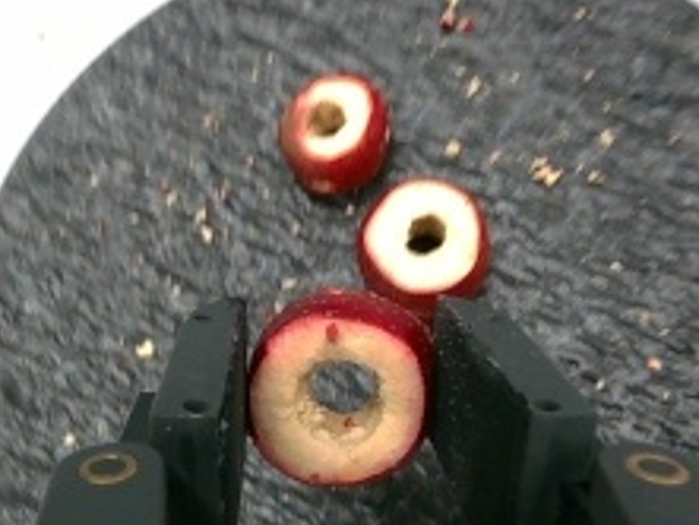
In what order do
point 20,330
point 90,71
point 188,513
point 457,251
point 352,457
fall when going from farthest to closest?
point 90,71 → point 20,330 → point 457,251 → point 352,457 → point 188,513

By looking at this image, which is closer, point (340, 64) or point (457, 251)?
point (457, 251)

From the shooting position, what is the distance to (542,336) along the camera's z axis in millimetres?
164

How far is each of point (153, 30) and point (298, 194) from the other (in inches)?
2.65

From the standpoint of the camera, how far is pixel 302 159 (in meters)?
0.173

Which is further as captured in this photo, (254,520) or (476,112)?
(476,112)

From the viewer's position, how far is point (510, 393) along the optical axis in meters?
0.078

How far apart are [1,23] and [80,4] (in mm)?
32

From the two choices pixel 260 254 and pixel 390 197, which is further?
pixel 260 254

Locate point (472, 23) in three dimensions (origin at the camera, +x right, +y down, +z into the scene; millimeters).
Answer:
(32, -63, 189)

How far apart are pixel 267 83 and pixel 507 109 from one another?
2.61 inches

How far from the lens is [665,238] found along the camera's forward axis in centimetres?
16.3

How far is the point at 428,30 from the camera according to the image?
0.629 ft

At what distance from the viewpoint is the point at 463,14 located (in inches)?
7.49

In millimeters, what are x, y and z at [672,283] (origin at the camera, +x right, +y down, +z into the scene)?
(71, 5, 160)

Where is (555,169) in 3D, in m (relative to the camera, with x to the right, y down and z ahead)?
(0.050, -0.023, 0.175)

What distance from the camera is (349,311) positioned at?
3.84 inches

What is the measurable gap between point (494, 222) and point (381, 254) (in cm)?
3.5

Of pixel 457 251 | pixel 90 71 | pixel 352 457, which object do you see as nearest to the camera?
pixel 352 457

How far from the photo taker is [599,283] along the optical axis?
0.165 metres

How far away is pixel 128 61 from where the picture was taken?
0.647 ft

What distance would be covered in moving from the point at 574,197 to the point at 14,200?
0.149 metres

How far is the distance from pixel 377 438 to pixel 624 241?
0.313 feet
